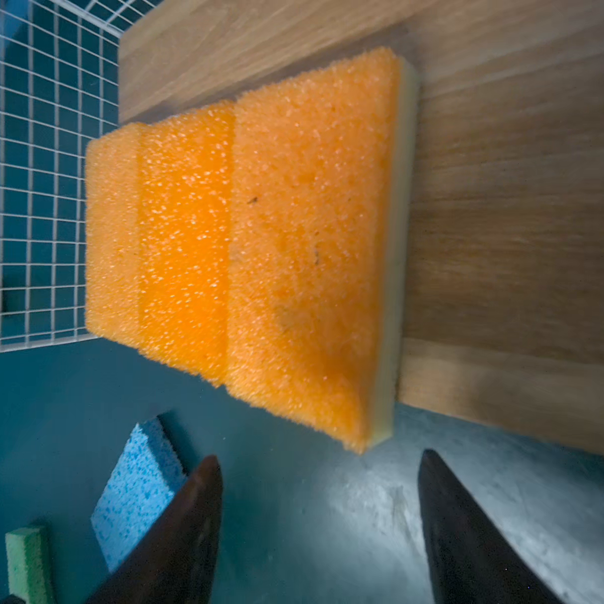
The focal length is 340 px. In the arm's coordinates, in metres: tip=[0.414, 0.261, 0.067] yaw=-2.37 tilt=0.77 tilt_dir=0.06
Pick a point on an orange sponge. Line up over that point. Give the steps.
Orange sponge: at (325, 129)
Spot straight below the gripper: (344, 441)
Offset right in the picture ≈ -0.005 m
Offset up in the picture ≈ 0.095 m
Picture right, in the arm's axes = (cos(yaw), sin(yaw)) = (cos(-2.37), sin(-2.37)) = (-0.717, -0.697)
Picture up, in the arm's axes = (-sin(yaw), cos(yaw)) = (0.697, -0.717)
Move = offset right × picture right + offset up × picture up = -0.005 × (-0.717, -0.697) + 0.095 × (0.697, -0.717) = (0.070, -0.065) m
New position = tip + move = (0.414, 0.261) + (0.070, -0.065) = (0.484, 0.196) m
Distance to move = √(0.070² + (-0.065)²) = 0.096 m
Lined up before the move (within 0.02 m)? 0.096 ≥ 0.02, so no
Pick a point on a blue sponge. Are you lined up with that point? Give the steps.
Blue sponge: at (147, 479)
Spot straight below the gripper: (344, 441)
Offset right in the picture ≈ -0.160 m
Offset up in the picture ≈ -0.072 m
Picture right, in the arm's axes = (cos(yaw), sin(yaw)) = (cos(-2.37), sin(-2.37)) = (-0.717, -0.697)
Picture up, in the arm's axes = (-sin(yaw), cos(yaw)) = (0.697, -0.717)
Move = offset right × picture right + offset up × picture up = -0.160 × (-0.717, -0.697) + (-0.072) × (0.697, -0.717) = (0.065, 0.163) m
New position = tip + move = (0.414, 0.261) + (0.065, 0.163) = (0.479, 0.424) m
Distance to move = √(0.065² + 0.163²) = 0.175 m
Lined up (within 0.02 m)? 0.175 ≥ 0.02, so no
